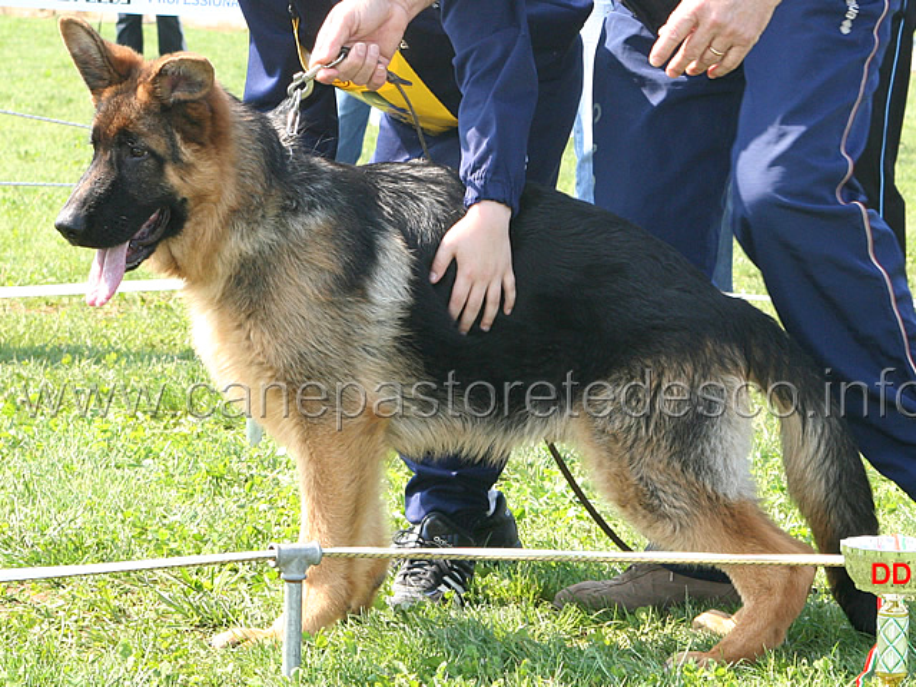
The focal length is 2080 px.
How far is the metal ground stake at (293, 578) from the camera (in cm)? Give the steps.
Endpoints: (280, 544), (291, 676)
Real size ≈ 30.7 cm
Size in the image = √((291 - 280)² + (676 - 544)²) = 132 px
Distance from the camera = focal length · real size / size in the image = 2080 · 30.7 / 132 = 483.8 cm
